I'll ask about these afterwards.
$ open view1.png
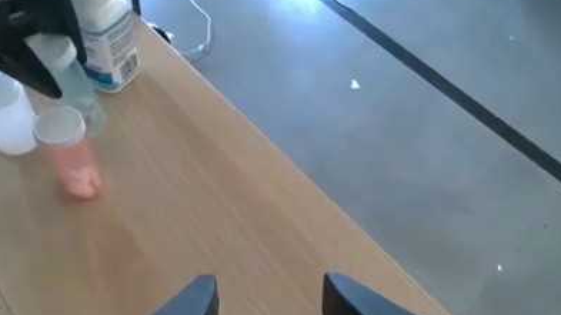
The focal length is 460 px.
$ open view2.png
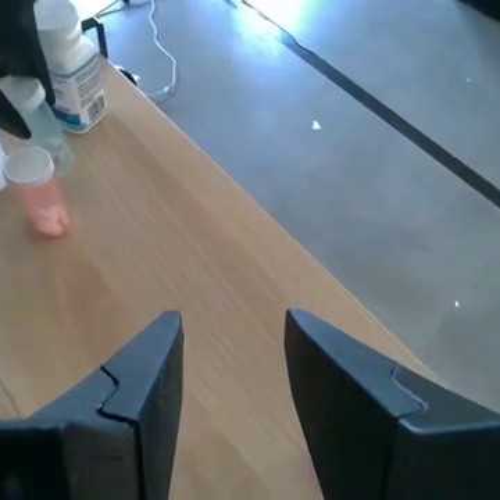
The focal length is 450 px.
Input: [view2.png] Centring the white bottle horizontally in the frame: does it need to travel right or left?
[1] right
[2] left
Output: 1
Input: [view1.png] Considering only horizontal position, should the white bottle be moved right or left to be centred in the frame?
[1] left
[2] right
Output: 2
